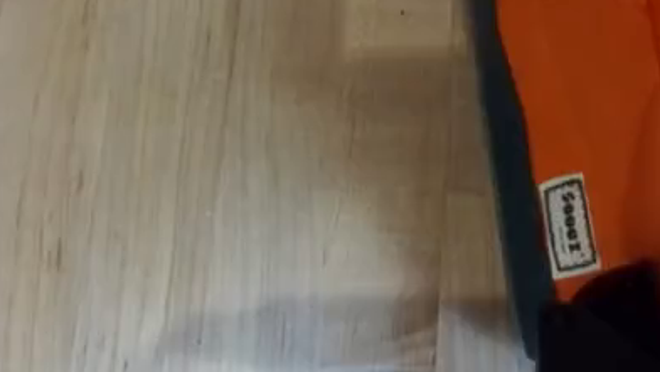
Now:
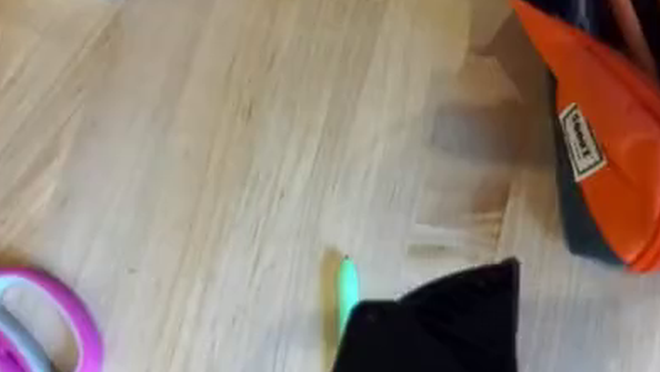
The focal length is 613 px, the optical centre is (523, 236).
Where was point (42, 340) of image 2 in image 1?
out of view
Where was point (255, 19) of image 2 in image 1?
[46, 128]
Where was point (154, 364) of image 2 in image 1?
out of view
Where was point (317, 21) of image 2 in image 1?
[137, 117]
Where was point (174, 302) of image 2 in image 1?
out of view
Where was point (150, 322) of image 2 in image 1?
out of view
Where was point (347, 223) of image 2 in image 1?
out of view
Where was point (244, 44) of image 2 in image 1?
[36, 165]
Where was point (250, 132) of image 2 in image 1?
[64, 287]
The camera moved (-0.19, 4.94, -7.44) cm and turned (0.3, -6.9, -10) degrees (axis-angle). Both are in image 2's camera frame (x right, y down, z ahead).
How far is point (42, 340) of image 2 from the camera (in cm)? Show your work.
Same point in image 1: out of view, so can't triangulate
Estimated depth ≈ 31.2 cm
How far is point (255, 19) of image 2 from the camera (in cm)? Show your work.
Same point in image 1: (46, 128)
Lens distortion: small
Without the rotation = (46, 128) rotated by (-0.3, 6.9, 10) degrees = (178, 71)
Shift in x = 178 - 255 = -77 px
Pixels from centre = 178 - 523 = -345 px
Depth = (focal length · move right - pixels from centre · move ahead) / shift = (613 · (-0.19) - (-345) · (-7.44)) / (-77) = (-116.47 - 2566.8) / (-77) = -2683.27 / (-77) = 34.8 cm
